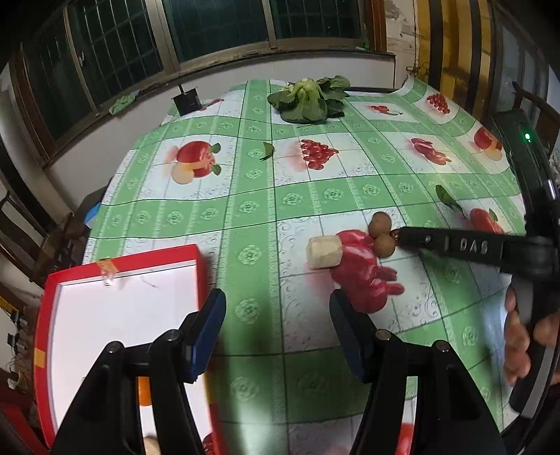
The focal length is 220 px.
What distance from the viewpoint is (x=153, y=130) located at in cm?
34.8

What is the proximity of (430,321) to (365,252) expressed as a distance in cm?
9.0

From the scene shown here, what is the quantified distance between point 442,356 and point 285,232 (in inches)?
7.10

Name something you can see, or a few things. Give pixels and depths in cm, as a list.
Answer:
- red tray [122, 259]: 18.2 cm

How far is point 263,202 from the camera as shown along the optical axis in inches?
9.95

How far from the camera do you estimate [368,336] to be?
0.241 ft

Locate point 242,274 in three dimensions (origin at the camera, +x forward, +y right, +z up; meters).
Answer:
(0.197, -0.033, -0.035)

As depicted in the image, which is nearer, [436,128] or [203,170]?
[203,170]

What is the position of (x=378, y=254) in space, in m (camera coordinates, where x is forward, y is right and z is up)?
(0.184, 0.093, -0.016)

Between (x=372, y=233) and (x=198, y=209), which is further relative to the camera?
(x=198, y=209)

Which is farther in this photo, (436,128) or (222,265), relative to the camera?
(436,128)

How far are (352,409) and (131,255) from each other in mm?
238

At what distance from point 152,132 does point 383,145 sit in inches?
16.95

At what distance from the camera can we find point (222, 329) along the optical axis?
166mm

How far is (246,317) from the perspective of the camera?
0.558 ft

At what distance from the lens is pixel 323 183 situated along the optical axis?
257 millimetres

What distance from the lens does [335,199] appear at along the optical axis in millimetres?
238

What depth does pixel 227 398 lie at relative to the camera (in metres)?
0.128
